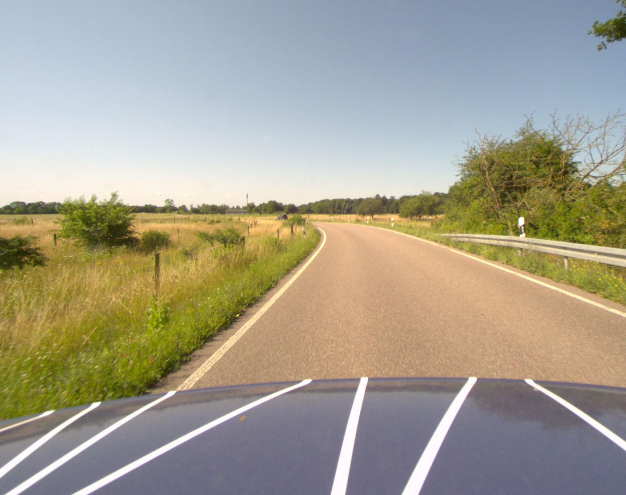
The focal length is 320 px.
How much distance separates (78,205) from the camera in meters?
20.1

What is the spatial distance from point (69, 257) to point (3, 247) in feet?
28.6

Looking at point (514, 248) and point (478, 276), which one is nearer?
point (478, 276)

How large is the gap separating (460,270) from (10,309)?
12.0 meters

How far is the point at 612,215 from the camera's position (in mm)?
8767

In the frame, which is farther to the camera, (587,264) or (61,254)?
(61,254)

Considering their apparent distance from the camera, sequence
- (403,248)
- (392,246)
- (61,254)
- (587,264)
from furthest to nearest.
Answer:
1. (61,254)
2. (392,246)
3. (403,248)
4. (587,264)

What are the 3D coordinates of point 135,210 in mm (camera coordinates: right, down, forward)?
(-10838, -2455, 22257)

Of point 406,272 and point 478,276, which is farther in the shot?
point 406,272

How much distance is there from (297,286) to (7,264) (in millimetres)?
6506

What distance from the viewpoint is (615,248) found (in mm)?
7670

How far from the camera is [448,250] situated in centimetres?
1249

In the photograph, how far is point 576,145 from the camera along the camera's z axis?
41.9ft

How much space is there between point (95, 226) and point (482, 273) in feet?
66.0

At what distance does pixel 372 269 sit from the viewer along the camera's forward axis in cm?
932

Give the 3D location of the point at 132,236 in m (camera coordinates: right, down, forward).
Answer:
(-10.76, -0.82, 22.02)

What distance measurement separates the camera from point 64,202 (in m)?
20.5

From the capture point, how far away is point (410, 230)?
2388cm

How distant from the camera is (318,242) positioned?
18.6 m

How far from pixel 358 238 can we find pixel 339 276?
1244cm

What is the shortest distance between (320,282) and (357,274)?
52.0 inches

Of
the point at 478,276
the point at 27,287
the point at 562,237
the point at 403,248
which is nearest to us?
the point at 478,276

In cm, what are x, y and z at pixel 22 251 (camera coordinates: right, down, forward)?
(-687, 4, 914)
